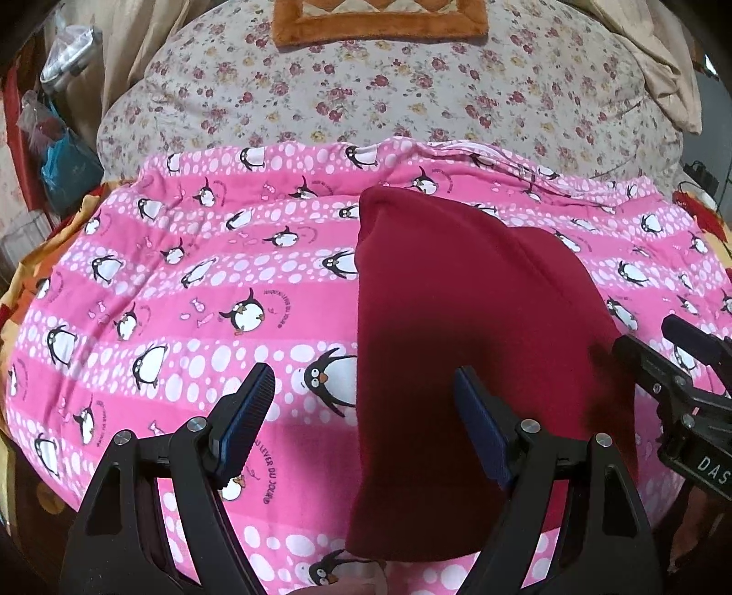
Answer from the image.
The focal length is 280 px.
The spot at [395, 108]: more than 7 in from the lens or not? yes
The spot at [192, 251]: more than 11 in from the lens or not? yes
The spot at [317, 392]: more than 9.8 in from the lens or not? no
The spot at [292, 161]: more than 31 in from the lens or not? no
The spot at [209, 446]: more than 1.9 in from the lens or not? yes
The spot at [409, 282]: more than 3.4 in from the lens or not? yes
